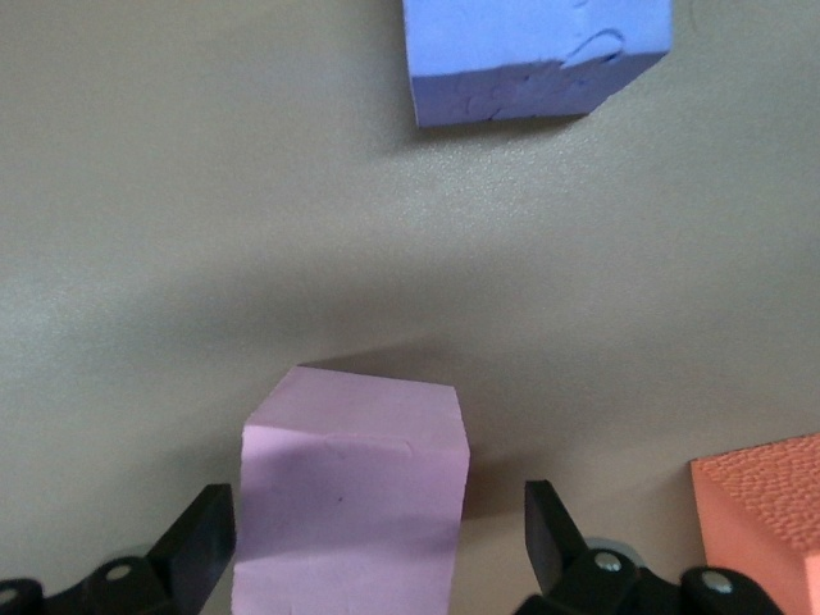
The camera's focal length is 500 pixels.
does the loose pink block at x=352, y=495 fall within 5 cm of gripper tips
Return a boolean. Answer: true
